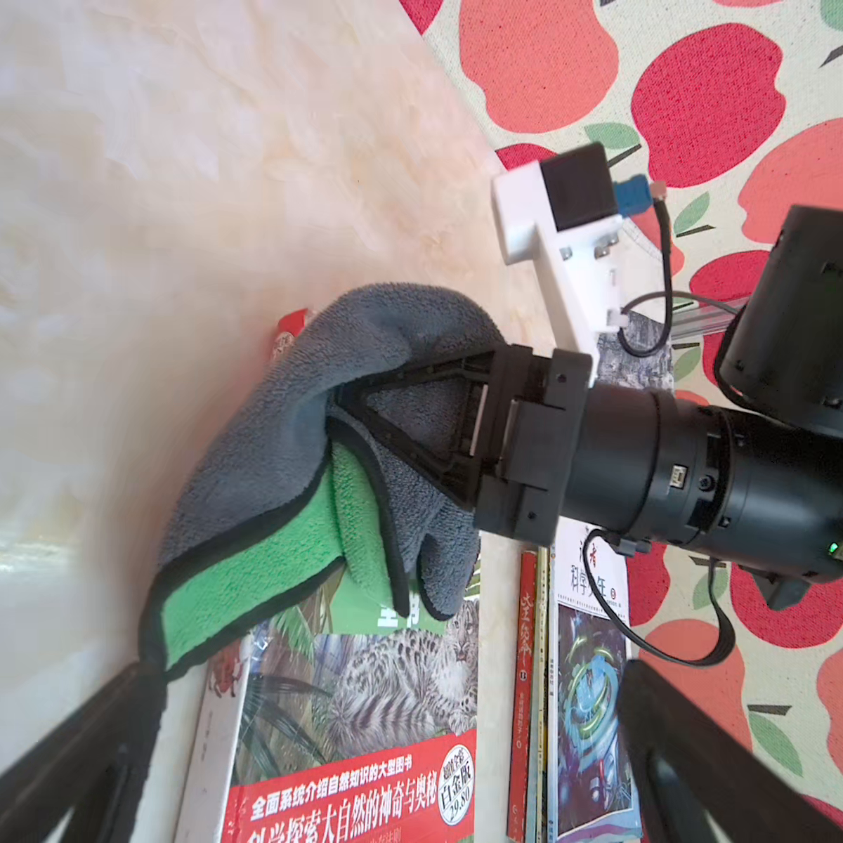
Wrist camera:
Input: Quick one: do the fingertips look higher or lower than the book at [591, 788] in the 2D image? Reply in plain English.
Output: In the 2D image, the fingertips appear higher than the book at [591, 788].
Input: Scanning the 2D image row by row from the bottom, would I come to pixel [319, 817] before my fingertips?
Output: Yes.
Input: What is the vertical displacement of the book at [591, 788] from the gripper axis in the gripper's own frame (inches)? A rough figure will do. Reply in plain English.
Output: Move 14 inches down.
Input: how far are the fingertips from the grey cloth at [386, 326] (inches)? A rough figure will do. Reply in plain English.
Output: Close to 5 inches.
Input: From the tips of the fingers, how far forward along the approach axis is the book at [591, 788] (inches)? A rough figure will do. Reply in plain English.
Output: Around 6 inches to go.
